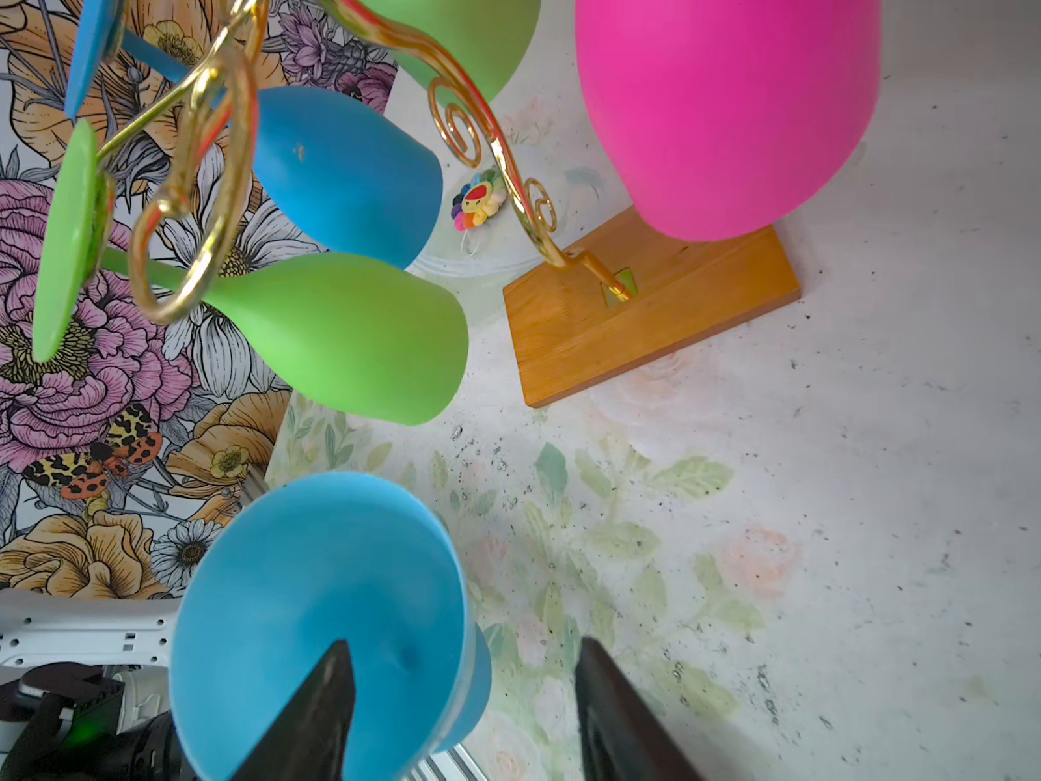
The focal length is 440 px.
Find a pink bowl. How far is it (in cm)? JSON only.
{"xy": [729, 90], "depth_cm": 11.8}
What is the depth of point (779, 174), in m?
0.14
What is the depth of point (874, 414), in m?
0.26
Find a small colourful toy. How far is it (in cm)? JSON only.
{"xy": [481, 196], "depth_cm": 48.1}
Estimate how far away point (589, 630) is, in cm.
35.7
